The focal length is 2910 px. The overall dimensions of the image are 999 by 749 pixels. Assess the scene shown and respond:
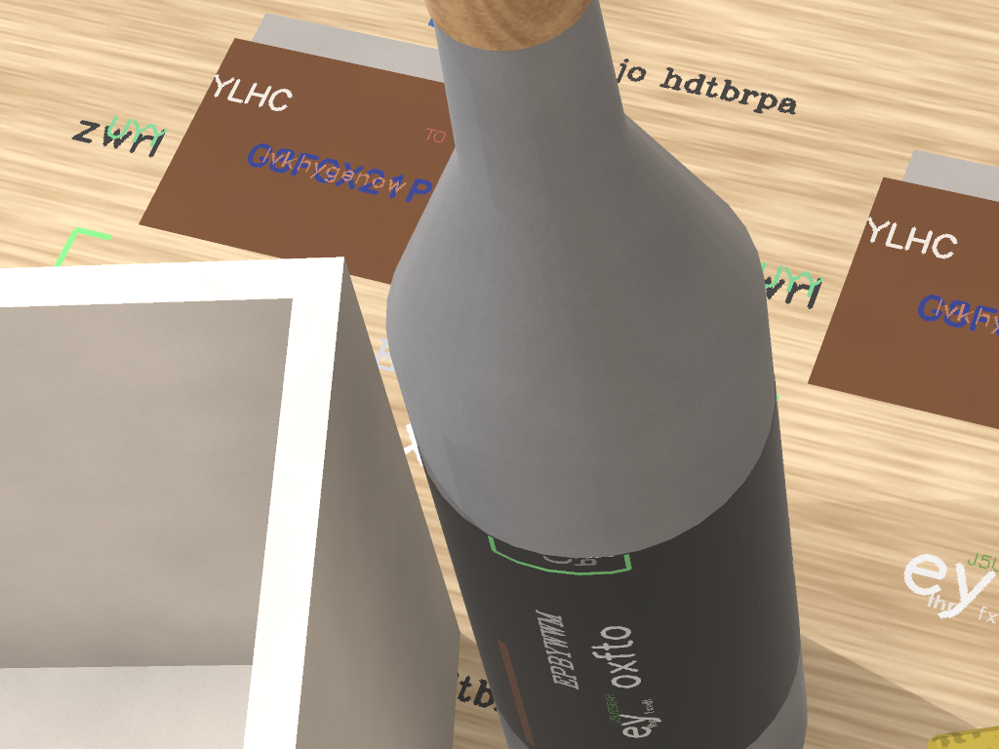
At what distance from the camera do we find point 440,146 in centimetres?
84.1

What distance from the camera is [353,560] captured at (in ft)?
2.015

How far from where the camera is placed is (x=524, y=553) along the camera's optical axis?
23.36 inches

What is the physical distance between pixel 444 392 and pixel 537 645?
3.50 inches

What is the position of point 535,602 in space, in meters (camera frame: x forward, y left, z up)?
(0.611, -0.007, -0.048)

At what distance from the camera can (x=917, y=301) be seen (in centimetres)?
79.1

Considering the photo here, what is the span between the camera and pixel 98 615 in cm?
73.5

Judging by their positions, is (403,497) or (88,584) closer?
(403,497)

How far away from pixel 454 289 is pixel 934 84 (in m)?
0.318

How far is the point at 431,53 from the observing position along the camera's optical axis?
2.824ft

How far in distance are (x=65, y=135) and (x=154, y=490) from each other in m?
0.212

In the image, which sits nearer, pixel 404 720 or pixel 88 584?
pixel 404 720

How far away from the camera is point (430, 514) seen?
2.542 ft

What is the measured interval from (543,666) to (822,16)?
0.928 feet

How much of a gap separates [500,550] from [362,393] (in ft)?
0.176

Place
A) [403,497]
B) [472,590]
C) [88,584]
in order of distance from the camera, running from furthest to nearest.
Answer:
[88,584], [403,497], [472,590]

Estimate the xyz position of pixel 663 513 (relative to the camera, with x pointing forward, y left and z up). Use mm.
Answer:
(580, -33, -28)

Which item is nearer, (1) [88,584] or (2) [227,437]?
(2) [227,437]

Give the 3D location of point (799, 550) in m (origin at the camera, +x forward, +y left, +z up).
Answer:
(0.754, -0.078, -0.046)

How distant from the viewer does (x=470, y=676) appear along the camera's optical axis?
0.747m

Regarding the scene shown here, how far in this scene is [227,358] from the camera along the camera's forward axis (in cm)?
63.0

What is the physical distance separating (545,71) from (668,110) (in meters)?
0.344

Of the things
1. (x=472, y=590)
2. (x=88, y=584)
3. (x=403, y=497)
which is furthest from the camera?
(x=88, y=584)
